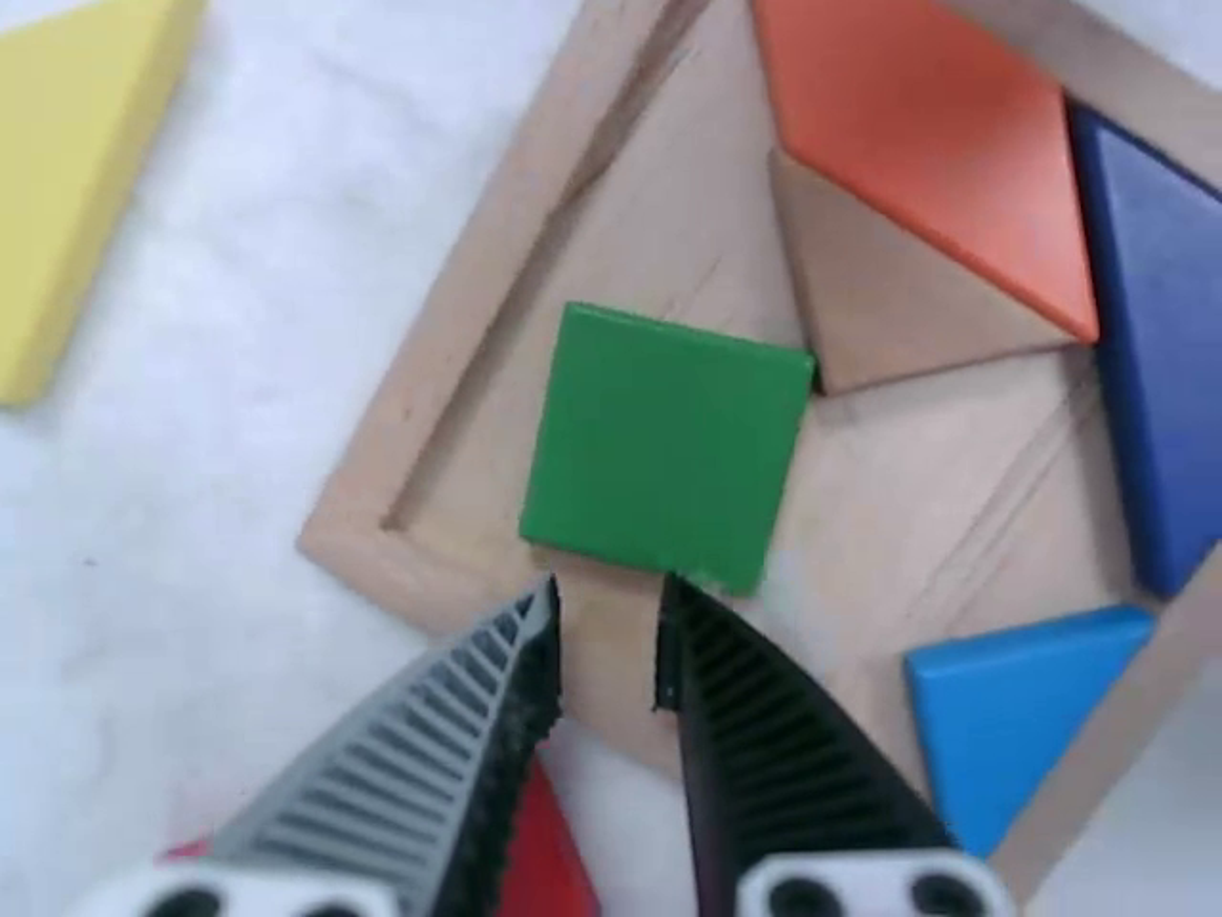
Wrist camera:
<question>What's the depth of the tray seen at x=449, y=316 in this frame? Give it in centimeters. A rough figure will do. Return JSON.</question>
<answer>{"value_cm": 13}</answer>
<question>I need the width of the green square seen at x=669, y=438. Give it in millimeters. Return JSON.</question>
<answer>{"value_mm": 36}</answer>
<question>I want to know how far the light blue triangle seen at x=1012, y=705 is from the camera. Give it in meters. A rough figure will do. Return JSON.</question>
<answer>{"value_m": 0.12}</answer>
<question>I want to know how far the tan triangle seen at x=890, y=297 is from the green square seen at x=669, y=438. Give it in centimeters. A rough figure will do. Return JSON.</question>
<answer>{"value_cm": 4}</answer>
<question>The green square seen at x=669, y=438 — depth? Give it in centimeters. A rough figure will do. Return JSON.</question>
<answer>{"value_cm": 12}</answer>
